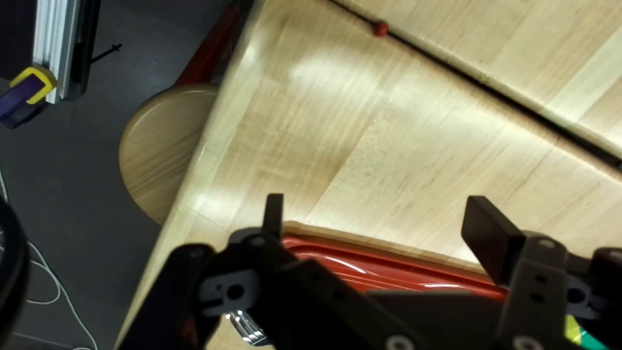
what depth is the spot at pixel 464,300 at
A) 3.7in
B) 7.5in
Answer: A
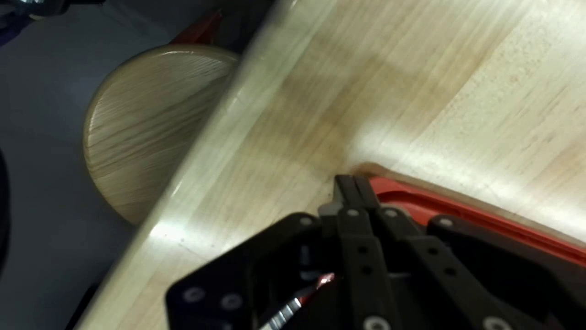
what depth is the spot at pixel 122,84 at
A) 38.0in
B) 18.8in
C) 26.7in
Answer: B
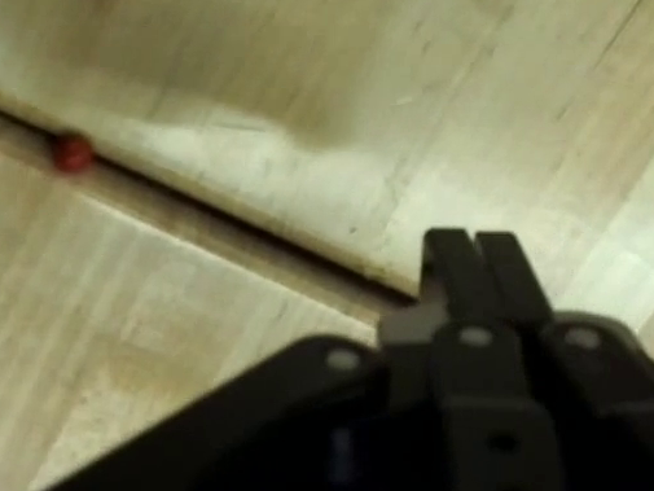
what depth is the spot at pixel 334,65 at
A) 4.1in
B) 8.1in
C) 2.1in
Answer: B
